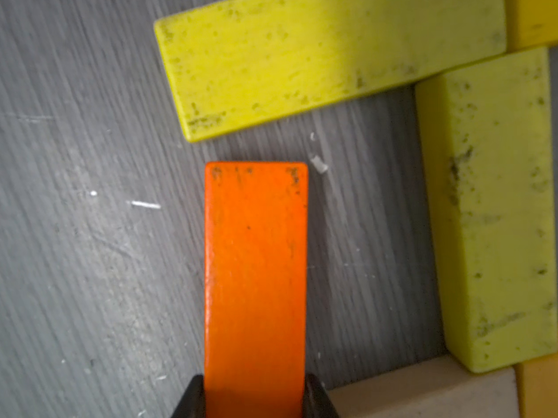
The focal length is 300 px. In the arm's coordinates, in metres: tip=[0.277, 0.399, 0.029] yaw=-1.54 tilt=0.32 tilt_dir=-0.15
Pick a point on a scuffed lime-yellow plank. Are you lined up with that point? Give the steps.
Scuffed lime-yellow plank: pixel (351, 32)
Spot straight below the gripper: (261, 388)
Offset right in the image ≈ 0.021 m
Offset up in the image ≈ 0.097 m
Image right, in the arm's axes = (cos(yaw), sin(yaw)) = (cos(-1.54), sin(-1.54)) = (0.031, -1.000)
Image up, in the arm's axes = (-sin(yaw), cos(yaw)) = (1.000, 0.031)
Move = offset right · image right + offset up · image up = 0.021 · (0.031, -1.000) + 0.097 · (1.000, 0.031) = (0.098, -0.018) m
Goal = tip + move = (0.277, 0.399) + (0.098, -0.018) = (0.375, 0.381) m
Distance to move = √(0.098² + (-0.018)²) = 0.100 m
Lined up (within 0.02 m)? 0.100 ≥ 0.02, so no
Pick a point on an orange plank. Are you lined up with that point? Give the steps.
Orange plank: pixel (236, 302)
Spot straight below the gripper: (261, 388)
Offset right in the image ≈ -0.008 m
Offset up in the image ≈ 0.031 m
Image right, in the arm's axes = (cos(yaw), sin(yaw)) = (cos(-1.54), sin(-1.54)) = (0.031, -1.000)
Image up, in the arm's axes = (-sin(yaw), cos(yaw)) = (1.000, 0.031)
Move = offset right · image right + offset up · image up = -0.008 · (0.031, -1.000) + 0.031 · (1.000, 0.031) = (0.031, 0.009) m
Goal = tip + move = (0.277, 0.399) + (0.031, 0.009) = (0.308, 0.408) m
Distance to move = √(0.031² + 0.009²) = 0.032 m
Lined up (within 0.02 m)? 0.032 ≥ 0.02, so no
